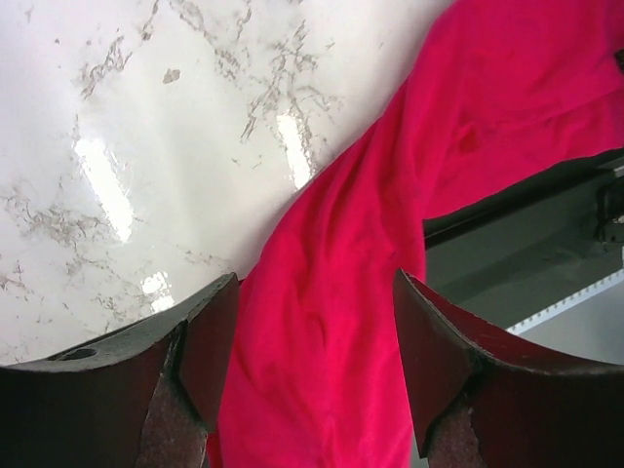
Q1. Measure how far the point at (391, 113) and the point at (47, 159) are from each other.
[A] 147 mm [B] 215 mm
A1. [B]

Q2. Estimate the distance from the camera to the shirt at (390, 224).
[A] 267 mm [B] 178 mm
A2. [A]

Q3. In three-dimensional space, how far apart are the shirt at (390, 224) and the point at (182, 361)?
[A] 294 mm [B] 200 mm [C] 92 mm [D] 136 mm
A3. [B]

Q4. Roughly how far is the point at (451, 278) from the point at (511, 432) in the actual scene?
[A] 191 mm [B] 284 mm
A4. [B]

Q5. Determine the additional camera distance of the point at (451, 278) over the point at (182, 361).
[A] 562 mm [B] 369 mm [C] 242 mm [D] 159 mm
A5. [C]

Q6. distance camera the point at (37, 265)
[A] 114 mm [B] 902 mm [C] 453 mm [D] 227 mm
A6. [D]

